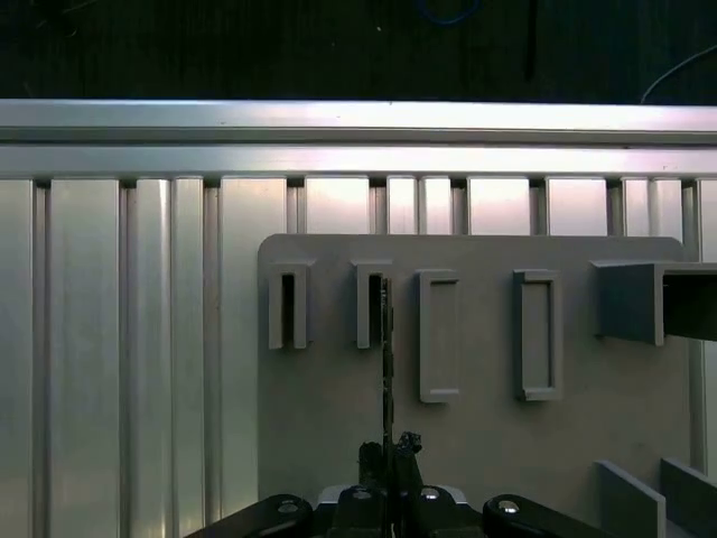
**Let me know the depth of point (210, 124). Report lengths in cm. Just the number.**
21

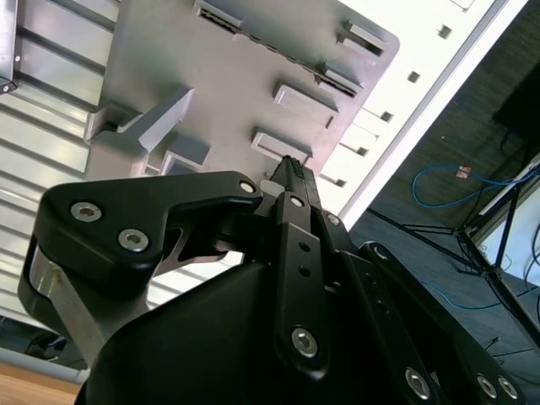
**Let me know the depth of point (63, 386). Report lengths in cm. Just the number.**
81

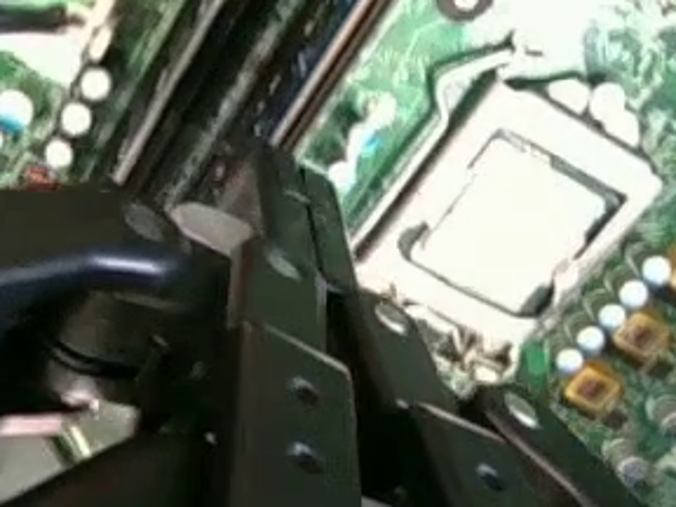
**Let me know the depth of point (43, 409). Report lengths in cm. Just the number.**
11

